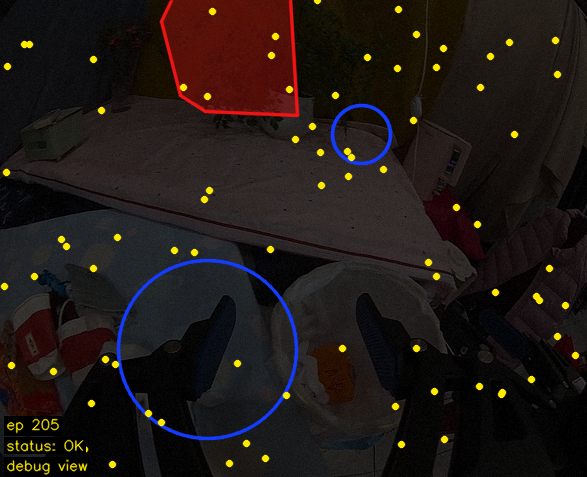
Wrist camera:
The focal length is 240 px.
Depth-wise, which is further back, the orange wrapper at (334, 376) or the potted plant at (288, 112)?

The potted plant

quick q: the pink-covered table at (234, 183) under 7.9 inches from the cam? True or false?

False

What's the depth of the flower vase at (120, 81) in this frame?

25.8 inches

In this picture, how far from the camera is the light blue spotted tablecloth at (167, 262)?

12.6 inches

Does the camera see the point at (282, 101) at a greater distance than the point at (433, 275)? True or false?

True

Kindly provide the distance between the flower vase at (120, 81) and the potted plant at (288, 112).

30.6 inches

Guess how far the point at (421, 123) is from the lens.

24.4 inches

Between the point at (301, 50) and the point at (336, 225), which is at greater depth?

The point at (301, 50)

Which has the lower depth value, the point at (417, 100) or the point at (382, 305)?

The point at (382, 305)

